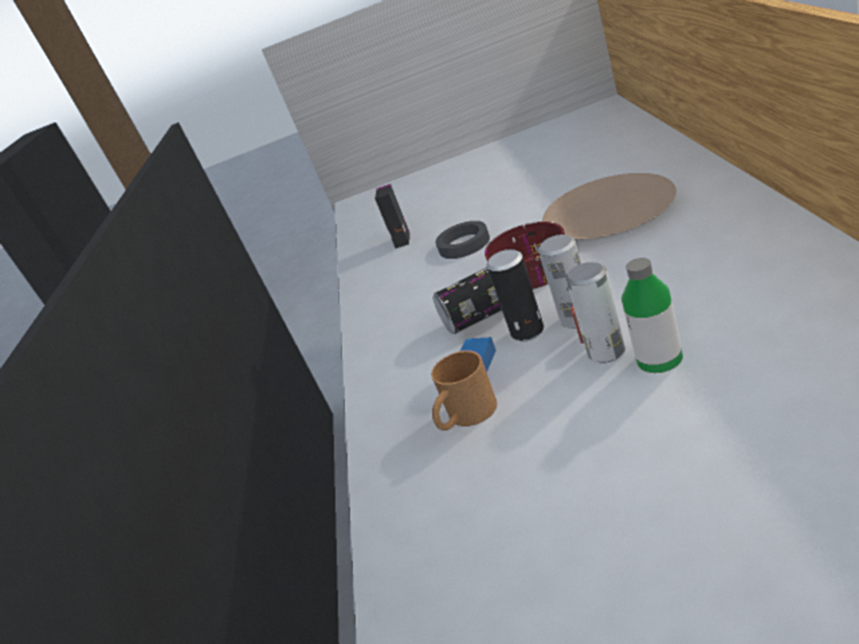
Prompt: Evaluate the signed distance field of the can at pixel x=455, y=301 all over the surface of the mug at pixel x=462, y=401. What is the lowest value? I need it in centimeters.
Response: about 14.2 cm

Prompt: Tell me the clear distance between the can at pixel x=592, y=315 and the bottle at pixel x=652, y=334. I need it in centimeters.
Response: about 1.9 cm

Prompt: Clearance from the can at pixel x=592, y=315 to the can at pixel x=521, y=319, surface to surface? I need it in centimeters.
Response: about 9.2 cm

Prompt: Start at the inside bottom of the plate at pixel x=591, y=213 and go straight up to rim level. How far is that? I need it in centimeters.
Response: about 1.5 cm

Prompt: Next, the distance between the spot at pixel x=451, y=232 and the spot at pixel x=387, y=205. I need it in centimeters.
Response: about 14.4 cm

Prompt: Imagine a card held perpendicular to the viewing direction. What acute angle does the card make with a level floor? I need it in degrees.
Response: about 60°

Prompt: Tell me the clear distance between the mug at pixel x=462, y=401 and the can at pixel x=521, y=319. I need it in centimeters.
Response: about 11.4 cm

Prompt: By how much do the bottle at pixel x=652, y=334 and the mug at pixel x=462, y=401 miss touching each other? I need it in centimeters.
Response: about 19.2 cm

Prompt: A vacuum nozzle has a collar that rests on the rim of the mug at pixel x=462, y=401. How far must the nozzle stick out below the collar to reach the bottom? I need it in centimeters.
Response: about 7.0 cm

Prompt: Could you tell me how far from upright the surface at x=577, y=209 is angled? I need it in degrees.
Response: about 88°

